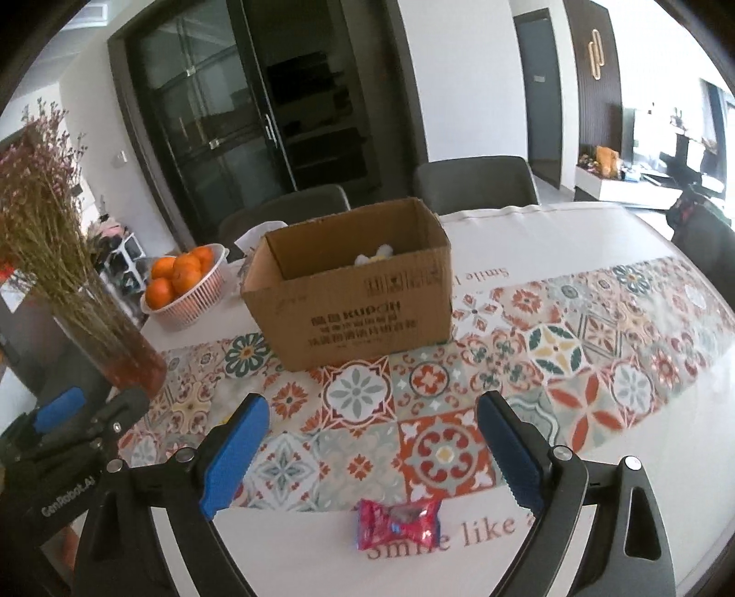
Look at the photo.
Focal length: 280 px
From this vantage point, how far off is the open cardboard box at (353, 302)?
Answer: about 310 millimetres
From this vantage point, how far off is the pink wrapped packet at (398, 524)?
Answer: about 204 millimetres
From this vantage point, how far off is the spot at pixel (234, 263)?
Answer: about 694 millimetres
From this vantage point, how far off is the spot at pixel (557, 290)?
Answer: about 402 millimetres
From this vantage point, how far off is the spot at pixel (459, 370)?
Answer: about 343 millimetres
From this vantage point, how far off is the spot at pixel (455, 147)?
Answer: about 1229 millimetres
